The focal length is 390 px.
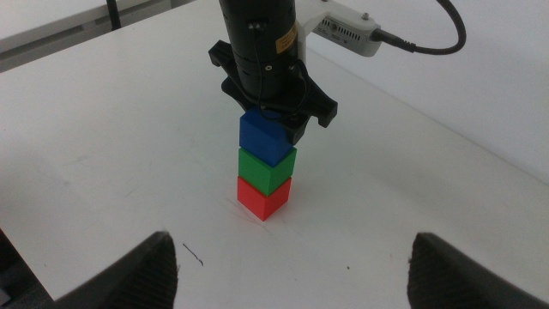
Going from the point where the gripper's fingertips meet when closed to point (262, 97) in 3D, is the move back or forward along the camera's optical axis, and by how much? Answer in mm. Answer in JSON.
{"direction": "forward", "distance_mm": 226}

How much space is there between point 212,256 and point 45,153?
0.945ft

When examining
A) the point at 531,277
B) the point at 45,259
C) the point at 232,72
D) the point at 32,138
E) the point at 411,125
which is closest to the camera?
the point at 232,72

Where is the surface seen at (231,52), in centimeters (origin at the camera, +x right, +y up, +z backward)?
(-3.6, 9.9, -37.2)

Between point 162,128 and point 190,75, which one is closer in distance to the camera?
point 162,128

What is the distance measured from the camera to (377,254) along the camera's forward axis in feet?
1.603

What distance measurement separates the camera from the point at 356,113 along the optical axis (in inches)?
26.53

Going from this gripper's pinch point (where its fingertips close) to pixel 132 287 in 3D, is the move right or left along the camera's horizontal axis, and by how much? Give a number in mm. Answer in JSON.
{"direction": "left", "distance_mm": 37}

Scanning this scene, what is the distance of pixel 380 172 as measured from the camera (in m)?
0.584

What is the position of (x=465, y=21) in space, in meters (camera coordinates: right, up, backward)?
(0.287, 0.197, -0.569)

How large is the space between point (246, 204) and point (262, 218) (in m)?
0.028

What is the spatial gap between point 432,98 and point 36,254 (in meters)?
0.628

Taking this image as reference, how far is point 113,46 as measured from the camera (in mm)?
738

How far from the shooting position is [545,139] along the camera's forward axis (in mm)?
576

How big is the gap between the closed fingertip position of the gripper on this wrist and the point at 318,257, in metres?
0.374

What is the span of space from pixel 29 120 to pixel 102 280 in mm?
601

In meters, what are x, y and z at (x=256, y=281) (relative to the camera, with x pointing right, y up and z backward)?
(-0.014, -0.145, -0.448)

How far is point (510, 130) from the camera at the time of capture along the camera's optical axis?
605mm

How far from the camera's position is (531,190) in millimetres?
589

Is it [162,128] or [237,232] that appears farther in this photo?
[162,128]

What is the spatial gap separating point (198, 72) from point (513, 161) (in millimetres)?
552

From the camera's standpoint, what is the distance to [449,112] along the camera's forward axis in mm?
662

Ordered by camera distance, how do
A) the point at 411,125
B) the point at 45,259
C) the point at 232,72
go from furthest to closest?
the point at 411,125 → the point at 45,259 → the point at 232,72

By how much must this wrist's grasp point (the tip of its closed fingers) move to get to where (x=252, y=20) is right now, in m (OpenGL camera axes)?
(-0.018, 0.126, -0.148)

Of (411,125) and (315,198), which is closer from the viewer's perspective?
(315,198)

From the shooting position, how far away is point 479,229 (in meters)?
0.531

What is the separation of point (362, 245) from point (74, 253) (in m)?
0.347
